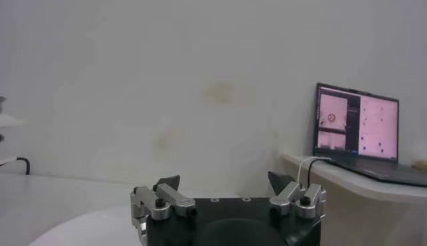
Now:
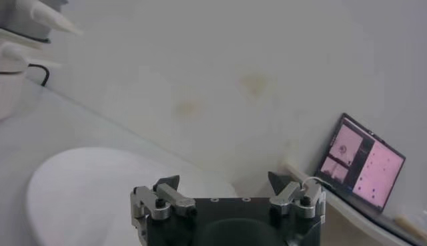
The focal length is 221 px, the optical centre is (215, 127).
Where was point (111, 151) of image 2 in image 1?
[95, 214]
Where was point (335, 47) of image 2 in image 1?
[281, 27]
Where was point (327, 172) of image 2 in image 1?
[324, 145]
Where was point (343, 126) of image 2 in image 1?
[322, 95]
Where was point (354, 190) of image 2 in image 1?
[360, 152]
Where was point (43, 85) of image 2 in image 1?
[27, 173]
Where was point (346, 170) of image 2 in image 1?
[344, 136]
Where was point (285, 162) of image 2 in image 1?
[281, 152]
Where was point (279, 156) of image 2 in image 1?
[273, 149]
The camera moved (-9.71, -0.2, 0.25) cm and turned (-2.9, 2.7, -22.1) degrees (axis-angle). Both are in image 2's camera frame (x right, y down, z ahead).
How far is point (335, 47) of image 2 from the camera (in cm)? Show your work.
In image 1: (281, 27)
Lens distortion: small
Corrected for the turn = (281, 27) rotated by (2.9, -2.7, 22.1) degrees = (306, 46)
Disparity in x = 306 - 335 = -29 px
Pixels from centre = 306 - 215 = 91 px
Depth = (focal length * move right - pixels from centre * move ahead) / disparity = (221 * (-9.71) - 91 * 0.25) / (-29) = (-2145.91 - 22.75) / (-29) = -2168.66 / (-29) = 74.8 cm
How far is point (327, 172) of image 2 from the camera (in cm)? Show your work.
In image 1: (324, 145)
Lens distortion: small
Corrected for the turn = (324, 145) rotated by (2.9, -2.7, 22.1) degrees = (299, 170)
Disparity in x = 299 - 327 = -28 px
Pixels from centre = 299 - 215 = 84 px
Depth = (focal length * move right - pixels from centre * move ahead) / disparity = (221 * (-9.71) - 84 * 0.25) / (-28) = (-2145.91 - 21) / (-28) = -2166.91 / (-28) = 77.4 cm
